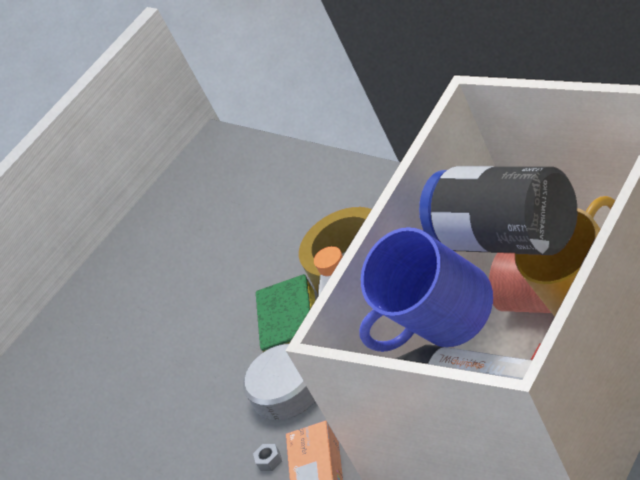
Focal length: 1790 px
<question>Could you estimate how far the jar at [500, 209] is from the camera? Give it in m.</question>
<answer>1.69 m</answer>
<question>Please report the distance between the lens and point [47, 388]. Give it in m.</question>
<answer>2.12 m</answer>
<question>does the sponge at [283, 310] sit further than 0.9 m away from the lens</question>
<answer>yes</answer>
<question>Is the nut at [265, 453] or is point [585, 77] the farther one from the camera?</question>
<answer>point [585, 77]</answer>
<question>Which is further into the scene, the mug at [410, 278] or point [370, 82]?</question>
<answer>point [370, 82]</answer>
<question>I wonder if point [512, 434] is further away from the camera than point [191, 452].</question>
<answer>no</answer>
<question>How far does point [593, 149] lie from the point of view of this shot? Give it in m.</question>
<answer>1.85 m</answer>
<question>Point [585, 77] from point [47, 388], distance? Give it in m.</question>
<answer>0.78 m</answer>
